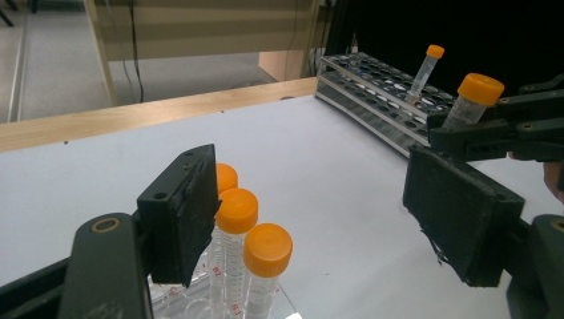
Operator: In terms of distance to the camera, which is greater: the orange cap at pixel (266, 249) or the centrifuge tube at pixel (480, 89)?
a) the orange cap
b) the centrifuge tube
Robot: b
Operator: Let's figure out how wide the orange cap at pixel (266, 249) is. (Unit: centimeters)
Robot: 2.0 centimeters
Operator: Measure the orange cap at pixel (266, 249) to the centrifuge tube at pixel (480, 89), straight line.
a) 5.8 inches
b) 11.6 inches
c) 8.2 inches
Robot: a
